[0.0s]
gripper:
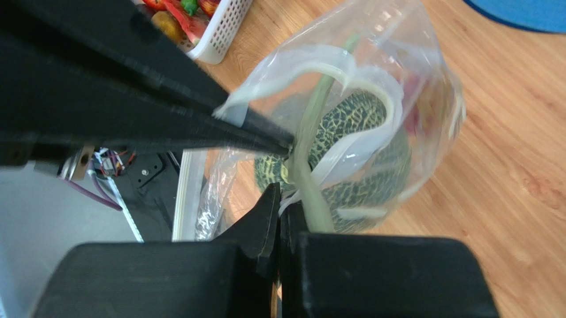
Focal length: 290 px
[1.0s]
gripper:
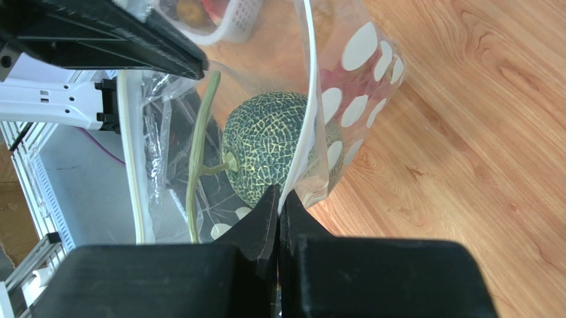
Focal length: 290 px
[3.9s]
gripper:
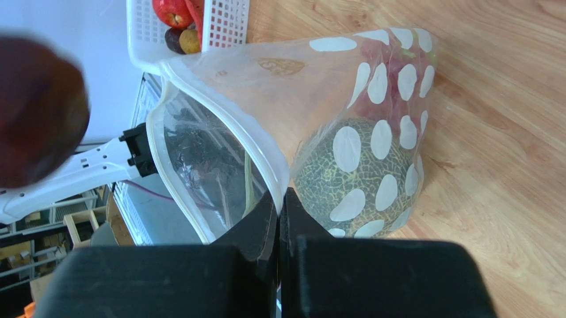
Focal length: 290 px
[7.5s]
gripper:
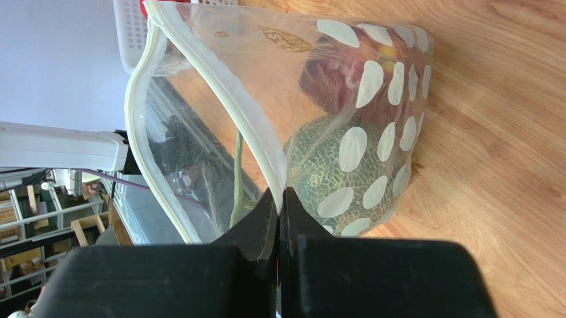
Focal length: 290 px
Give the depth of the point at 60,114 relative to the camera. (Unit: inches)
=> 26.9 in.
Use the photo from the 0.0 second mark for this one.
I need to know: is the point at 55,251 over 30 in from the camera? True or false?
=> False.
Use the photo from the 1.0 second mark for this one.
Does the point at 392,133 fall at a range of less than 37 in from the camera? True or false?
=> True.
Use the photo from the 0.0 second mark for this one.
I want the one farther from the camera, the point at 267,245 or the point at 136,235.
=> The point at 136,235.
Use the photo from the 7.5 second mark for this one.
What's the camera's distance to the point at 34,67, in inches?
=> 23.2 in.
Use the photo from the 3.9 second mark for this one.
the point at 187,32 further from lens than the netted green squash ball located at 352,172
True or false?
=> True.
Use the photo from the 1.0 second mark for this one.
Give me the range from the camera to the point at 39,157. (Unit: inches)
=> 30.7 in.
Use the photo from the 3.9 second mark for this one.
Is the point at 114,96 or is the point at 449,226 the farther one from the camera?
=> The point at 114,96.
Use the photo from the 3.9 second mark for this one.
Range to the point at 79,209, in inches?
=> 148.9 in.
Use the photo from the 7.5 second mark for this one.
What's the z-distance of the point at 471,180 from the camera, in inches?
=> 10.8 in.
